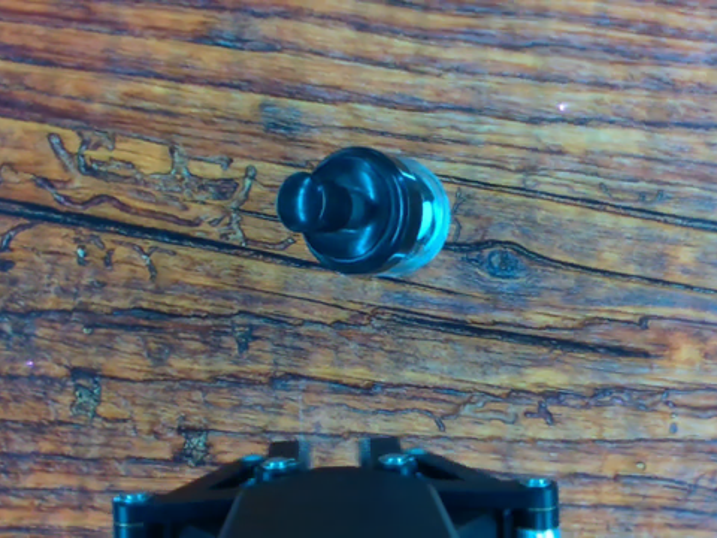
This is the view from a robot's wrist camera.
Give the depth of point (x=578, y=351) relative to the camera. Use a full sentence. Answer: In camera coordinates, point (x=578, y=351) has a depth of 46.0 centimeters.
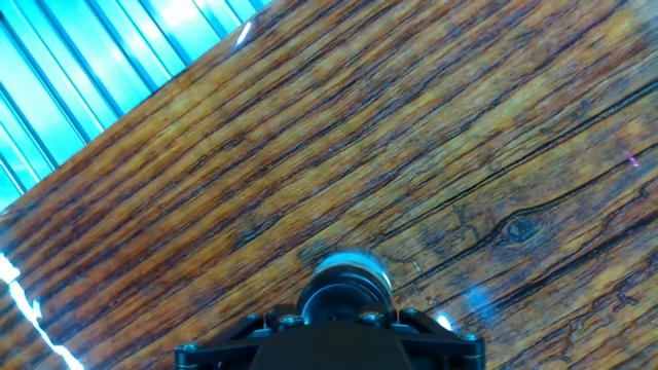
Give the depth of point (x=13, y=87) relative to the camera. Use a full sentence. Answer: In camera coordinates, point (x=13, y=87) has a depth of 45.3 centimeters.
